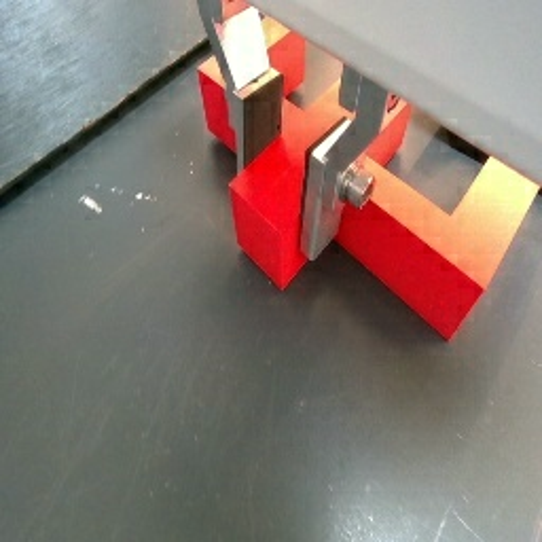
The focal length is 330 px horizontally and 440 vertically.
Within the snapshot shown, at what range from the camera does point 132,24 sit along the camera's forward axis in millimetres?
220

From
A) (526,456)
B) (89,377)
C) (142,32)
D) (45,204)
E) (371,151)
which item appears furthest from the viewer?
(142,32)

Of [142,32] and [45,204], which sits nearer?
[45,204]

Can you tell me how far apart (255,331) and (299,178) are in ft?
0.176

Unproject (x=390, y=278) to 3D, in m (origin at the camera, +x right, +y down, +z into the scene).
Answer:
(0.056, 0.002, 0.147)

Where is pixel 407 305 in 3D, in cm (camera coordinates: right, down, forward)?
(6.2, 1.1, 14.4)

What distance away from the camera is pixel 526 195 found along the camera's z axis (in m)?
0.135

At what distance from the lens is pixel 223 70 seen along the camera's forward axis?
13.3 centimetres

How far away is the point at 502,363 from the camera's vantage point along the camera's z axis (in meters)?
0.130

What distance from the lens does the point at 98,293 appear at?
0.516ft

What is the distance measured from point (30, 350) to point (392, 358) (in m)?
0.156

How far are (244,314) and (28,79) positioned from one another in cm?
16.8

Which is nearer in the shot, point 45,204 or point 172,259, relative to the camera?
point 172,259

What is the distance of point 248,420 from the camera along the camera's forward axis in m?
0.126

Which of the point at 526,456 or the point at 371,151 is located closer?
the point at 526,456

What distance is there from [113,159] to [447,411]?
0.659 feet

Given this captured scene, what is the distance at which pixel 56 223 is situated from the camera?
0.590 ft

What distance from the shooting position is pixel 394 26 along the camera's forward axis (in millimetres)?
62

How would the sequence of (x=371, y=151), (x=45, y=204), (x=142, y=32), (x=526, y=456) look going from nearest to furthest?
(x=526, y=456) < (x=371, y=151) < (x=45, y=204) < (x=142, y=32)

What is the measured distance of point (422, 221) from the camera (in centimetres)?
13.2

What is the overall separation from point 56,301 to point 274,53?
157 millimetres

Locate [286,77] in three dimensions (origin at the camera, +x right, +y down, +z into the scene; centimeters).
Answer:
(1.5, -9.6, 21.6)

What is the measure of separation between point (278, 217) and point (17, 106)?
0.166m
